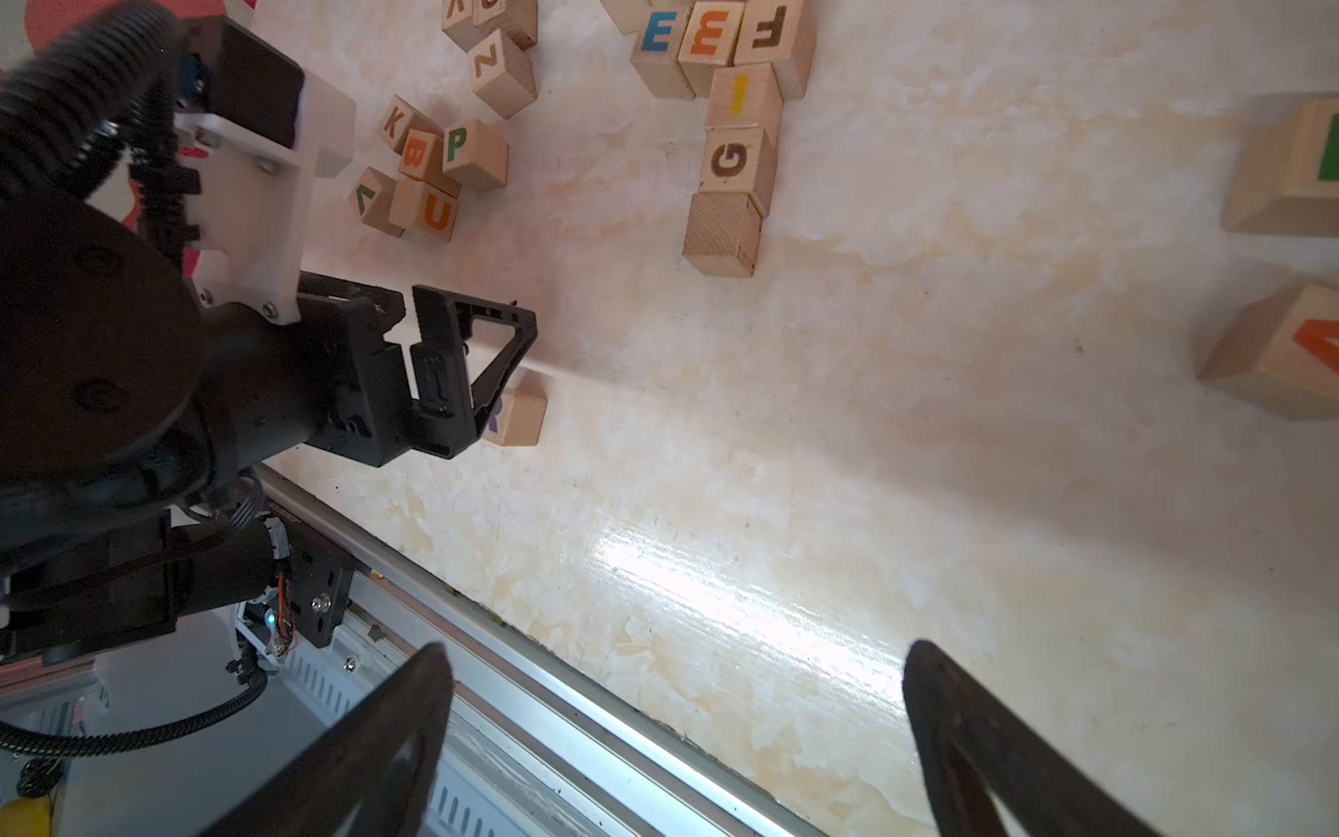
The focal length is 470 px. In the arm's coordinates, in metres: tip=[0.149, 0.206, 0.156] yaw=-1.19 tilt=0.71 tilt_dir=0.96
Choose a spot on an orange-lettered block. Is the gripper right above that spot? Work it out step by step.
Orange-lettered block: at (708, 59)
Where the gripper would land: (801, 554)
Gap right in the picture ≈ -0.035 m
Gap up in the picture ≈ 0.230 m
Picture right, in the arm's axes = (cos(yaw), sin(yaw)) = (cos(-1.19), sin(-1.19)) = (0.372, -0.928)
Picture up, in the arm's axes = (-sin(yaw), cos(yaw)) = (0.928, 0.372)
Move = gap right * picture right + gap up * picture up = -0.035 * (0.372, -0.928) + 0.230 * (0.928, 0.372) = (0.200, 0.118) m
New position = tip + move = (0.149, 0.206) + (0.200, 0.118) = (0.349, 0.324) m
Length of the move = sqrt(0.200^2 + 0.118^2) = 0.232 m
Lined up (within 0.02 m)? 0.232 >= 0.02, so no
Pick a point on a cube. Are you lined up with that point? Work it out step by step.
Cube: at (476, 146)
Where the gripper would land: (801, 554)
Gap right in the picture ≈ -0.199 m
Gap up in the picture ≈ 0.232 m
Picture right, in the arm's axes = (cos(yaw), sin(yaw)) = (cos(-1.19), sin(-1.19)) = (0.372, -0.928)
Picture up, in the arm's axes = (-sin(yaw), cos(yaw)) = (0.928, 0.372)
Move = gap right * picture right + gap up * picture up = -0.199 * (0.372, -0.928) + 0.232 * (0.928, 0.372) = (0.141, 0.271) m
New position = tip + move = (0.149, 0.206) + (0.141, 0.271) = (0.290, 0.477) m
Length of the move = sqrt(0.141^2 + 0.271^2) = 0.305 m
Lined up (within 0.02 m)? 0.305 >= 0.02, so no
